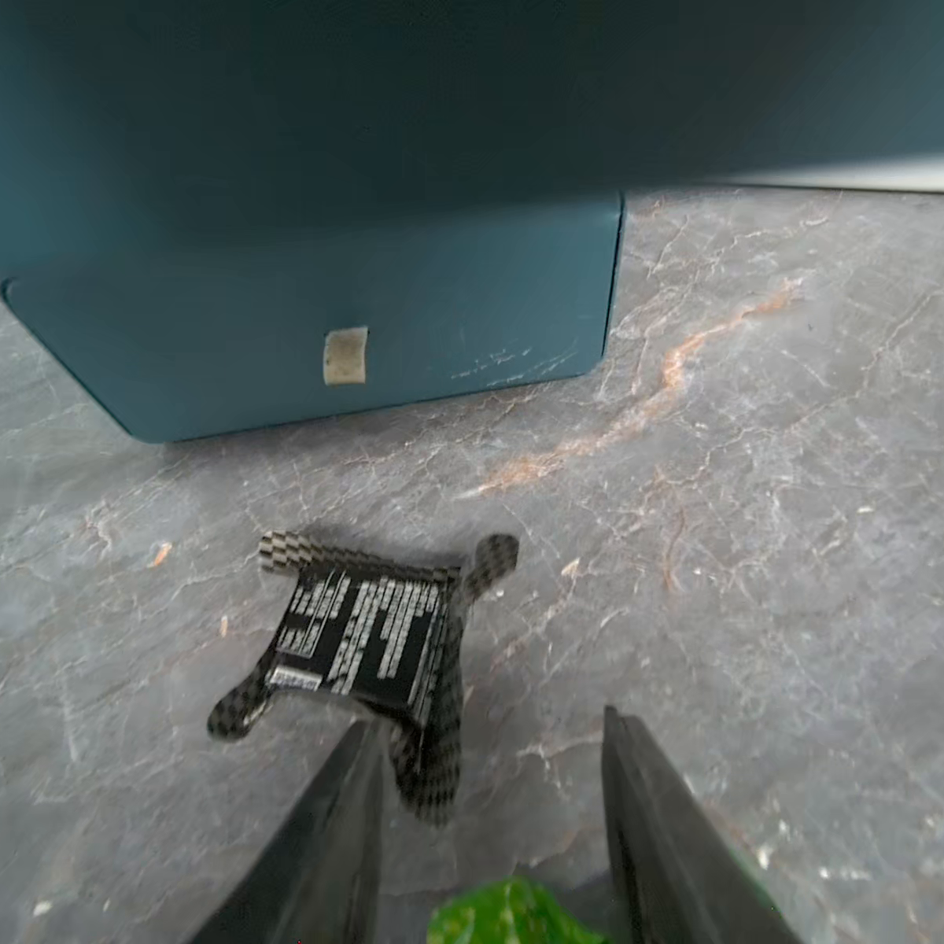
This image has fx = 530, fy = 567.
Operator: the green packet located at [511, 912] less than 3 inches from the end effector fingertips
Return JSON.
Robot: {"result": true}
